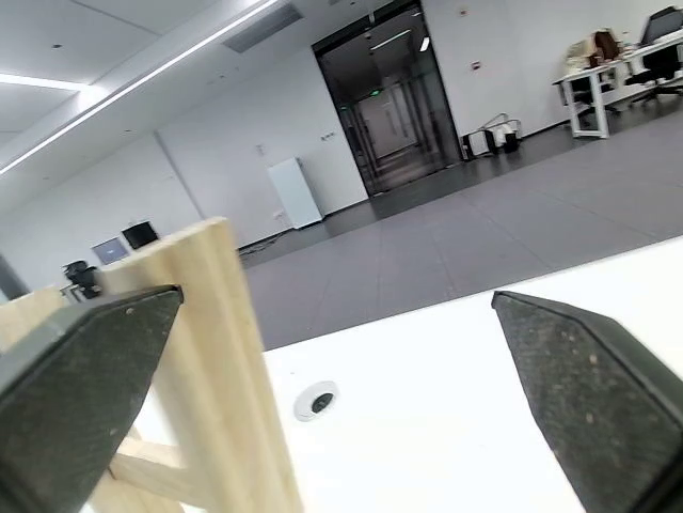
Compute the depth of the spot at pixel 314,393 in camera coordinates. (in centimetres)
The spot at pixel 314,393 sits about 37.3 cm away.
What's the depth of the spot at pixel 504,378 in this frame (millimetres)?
Estimated at 288 mm.
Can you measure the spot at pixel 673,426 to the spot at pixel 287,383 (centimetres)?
Approximately 40.4 cm.
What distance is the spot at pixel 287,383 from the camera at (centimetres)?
I'd say 41.2 cm.
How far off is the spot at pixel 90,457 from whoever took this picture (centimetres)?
Around 6.1 cm.
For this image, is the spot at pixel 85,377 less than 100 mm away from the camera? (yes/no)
Yes
